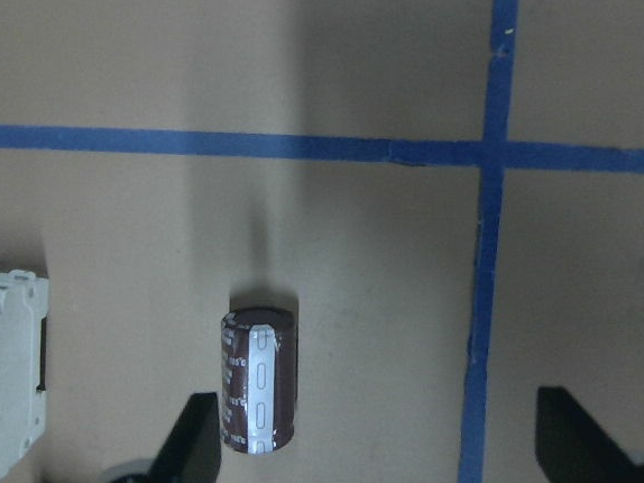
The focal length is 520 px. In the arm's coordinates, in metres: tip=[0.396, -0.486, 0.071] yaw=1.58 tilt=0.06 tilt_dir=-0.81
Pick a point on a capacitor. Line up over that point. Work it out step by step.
Capacitor: at (258, 334)
Spot straight below the gripper: (368, 324)
Gap right in the image ≈ -0.043 m
Gap up in the image ≈ 0.005 m
Image right, in the arm's axes = (cos(yaw), sin(yaw)) = (cos(1.58), sin(1.58)) = (-0.009, 1.000)
Image up, in the arm's axes = (-sin(yaw), cos(yaw)) = (-1.000, -0.009)
Move = gap right * image right + gap up * image up = -0.043 * (-0.009, 1.000) + 0.005 * (-1.000, -0.009) = (-0.005, -0.043) m
New position = tip + move = (0.396, -0.486) + (-0.005, -0.043) = (0.391, -0.529) m
Distance to move = sqrt((-0.005)^2 + (-0.043)^2) = 0.043 m
Already lined up (within 0.02 m)? 0.043 >= 0.02, so no
